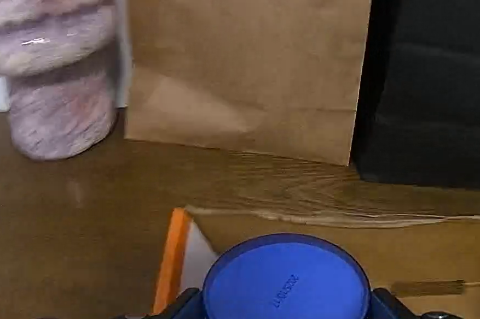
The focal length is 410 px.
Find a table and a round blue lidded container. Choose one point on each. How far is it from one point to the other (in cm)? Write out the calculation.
Table: pixel (16, 225), depth ≈ 26.8 cm
Round blue lidded container: pixel (286, 302), depth ≈ 13.2 cm
Gap across the image ≈ 21.2 cm
Depth gap = 26.8 − 13.2 = 13.6 cm
Straight-line distance = √(gap across the image² + depth gap²) = √(21.2² + 13.6²) = 25.2 cm
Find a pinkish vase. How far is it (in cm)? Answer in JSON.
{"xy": [43, 23], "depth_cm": 23.6}
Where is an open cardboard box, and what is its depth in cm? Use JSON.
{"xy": [399, 239], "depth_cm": 23.9}
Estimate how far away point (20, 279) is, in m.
0.236
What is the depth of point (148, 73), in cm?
33.5
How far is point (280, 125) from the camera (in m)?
0.341
